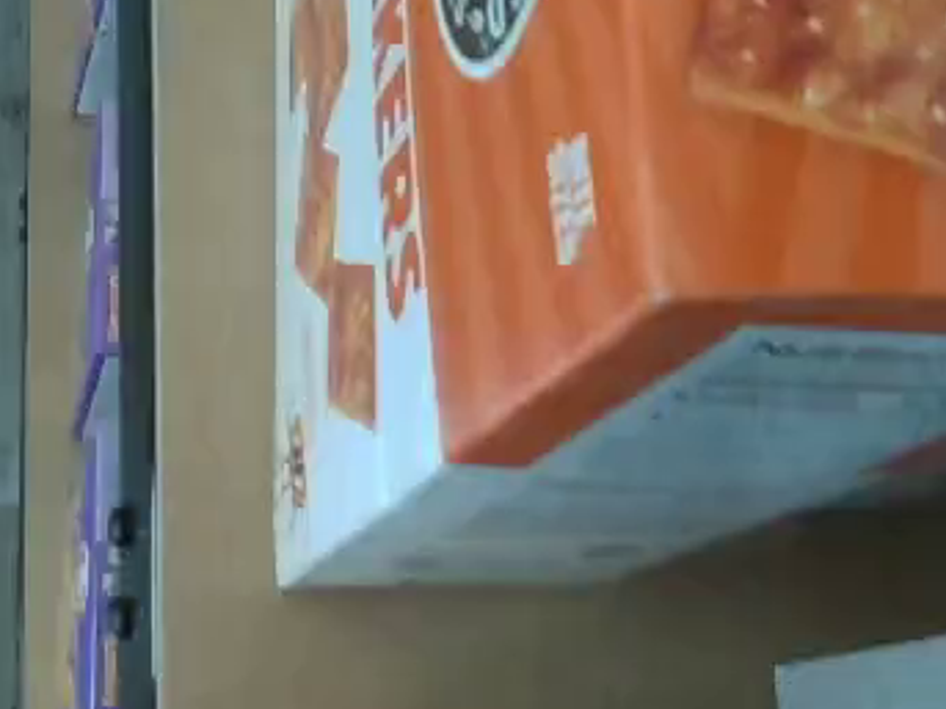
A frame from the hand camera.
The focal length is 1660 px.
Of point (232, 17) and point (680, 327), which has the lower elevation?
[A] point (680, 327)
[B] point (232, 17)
[B] point (232, 17)

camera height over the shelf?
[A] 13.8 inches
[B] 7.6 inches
[A] 13.8 inches

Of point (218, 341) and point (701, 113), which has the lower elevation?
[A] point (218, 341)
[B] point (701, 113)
[A] point (218, 341)

